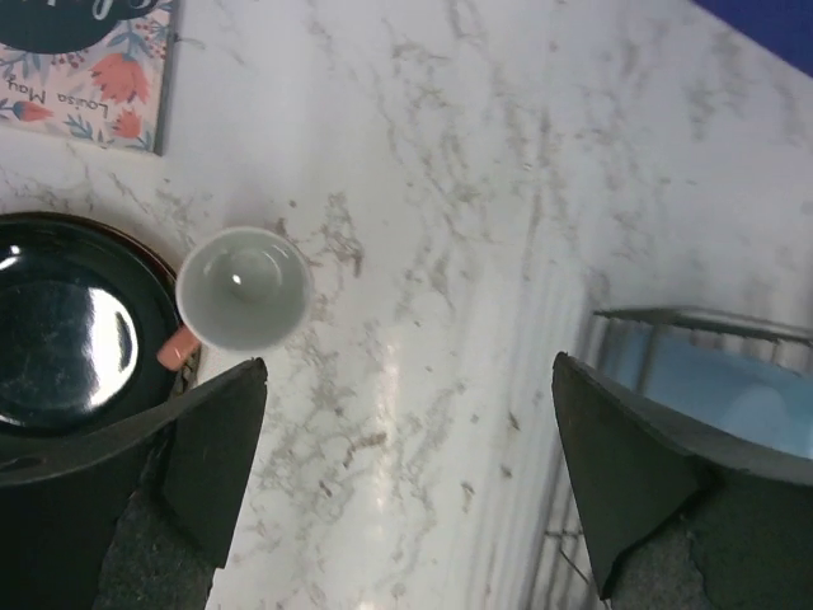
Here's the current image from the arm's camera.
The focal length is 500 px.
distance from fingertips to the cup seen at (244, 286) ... 198 mm
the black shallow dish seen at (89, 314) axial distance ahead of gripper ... 108 mm
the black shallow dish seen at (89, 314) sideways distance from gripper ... Left: 196 mm
